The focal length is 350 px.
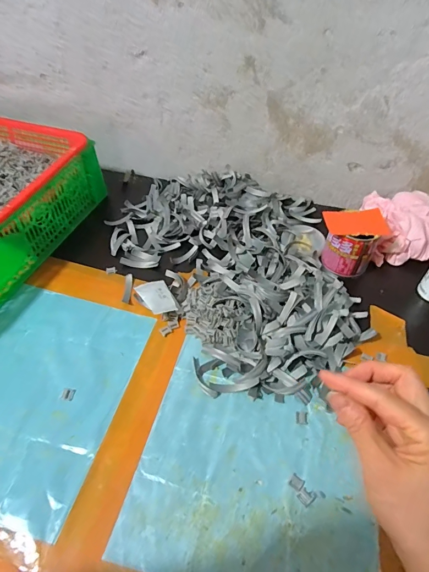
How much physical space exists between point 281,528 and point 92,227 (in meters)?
0.535

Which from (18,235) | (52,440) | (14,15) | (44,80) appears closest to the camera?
(52,440)

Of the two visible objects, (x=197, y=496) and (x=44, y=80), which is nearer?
(x=197, y=496)

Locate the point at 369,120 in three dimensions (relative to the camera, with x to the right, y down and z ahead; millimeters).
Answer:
(223, -237, 509)

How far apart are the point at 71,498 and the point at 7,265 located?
301 mm

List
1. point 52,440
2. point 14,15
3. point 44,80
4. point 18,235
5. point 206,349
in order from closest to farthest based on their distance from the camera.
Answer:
1. point 52,440
2. point 206,349
3. point 18,235
4. point 14,15
5. point 44,80

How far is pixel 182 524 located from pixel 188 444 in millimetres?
67

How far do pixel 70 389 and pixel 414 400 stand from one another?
0.328m

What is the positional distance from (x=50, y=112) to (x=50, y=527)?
2.103 ft

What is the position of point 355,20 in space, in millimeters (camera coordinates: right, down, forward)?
(171, -323, 431)

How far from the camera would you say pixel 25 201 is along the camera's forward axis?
44.4 cm

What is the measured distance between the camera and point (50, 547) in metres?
0.297

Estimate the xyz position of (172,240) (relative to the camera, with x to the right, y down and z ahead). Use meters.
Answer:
(-0.064, -0.070, 0.546)

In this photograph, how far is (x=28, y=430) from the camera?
355mm

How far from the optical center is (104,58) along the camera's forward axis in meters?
0.548

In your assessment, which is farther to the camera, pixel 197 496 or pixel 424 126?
pixel 424 126

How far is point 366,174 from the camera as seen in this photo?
1.849 ft

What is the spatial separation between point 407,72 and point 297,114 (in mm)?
145

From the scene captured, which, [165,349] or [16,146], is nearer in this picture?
[165,349]

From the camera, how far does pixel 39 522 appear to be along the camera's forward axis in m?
0.304

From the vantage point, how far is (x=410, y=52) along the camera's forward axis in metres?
0.439

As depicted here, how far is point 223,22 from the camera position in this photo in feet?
1.539

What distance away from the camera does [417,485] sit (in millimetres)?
230
